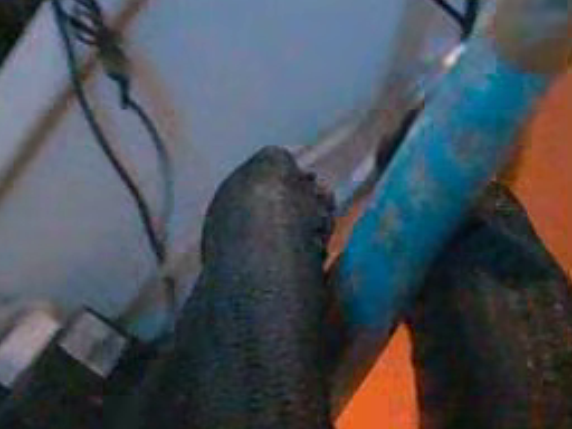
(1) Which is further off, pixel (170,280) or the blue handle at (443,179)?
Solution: Pixel (170,280) is further away.
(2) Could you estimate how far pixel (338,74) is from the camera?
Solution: Around 49.3 centimeters.
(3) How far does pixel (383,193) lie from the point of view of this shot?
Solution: It's about 8.3 centimeters away.
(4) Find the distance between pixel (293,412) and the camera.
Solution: 6.5 centimeters or so.
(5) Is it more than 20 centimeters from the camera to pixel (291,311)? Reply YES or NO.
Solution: NO.
